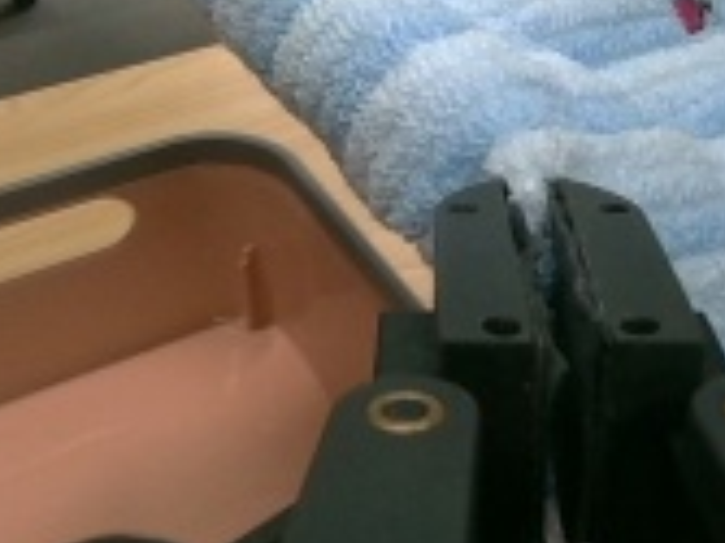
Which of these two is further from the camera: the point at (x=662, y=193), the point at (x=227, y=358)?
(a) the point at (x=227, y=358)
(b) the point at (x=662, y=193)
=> (a) the point at (x=227, y=358)
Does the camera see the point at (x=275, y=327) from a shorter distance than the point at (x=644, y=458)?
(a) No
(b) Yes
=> (a) No
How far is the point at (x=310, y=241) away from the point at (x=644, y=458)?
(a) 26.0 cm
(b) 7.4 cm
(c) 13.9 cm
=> (a) 26.0 cm
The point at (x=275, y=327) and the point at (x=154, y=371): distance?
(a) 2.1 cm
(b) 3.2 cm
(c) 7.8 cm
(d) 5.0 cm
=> (d) 5.0 cm
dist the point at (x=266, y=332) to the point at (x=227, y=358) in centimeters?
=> 1.9 cm.
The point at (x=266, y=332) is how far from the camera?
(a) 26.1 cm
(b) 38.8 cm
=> (b) 38.8 cm
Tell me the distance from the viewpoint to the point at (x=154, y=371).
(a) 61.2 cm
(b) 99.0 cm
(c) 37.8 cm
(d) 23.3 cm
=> (c) 37.8 cm
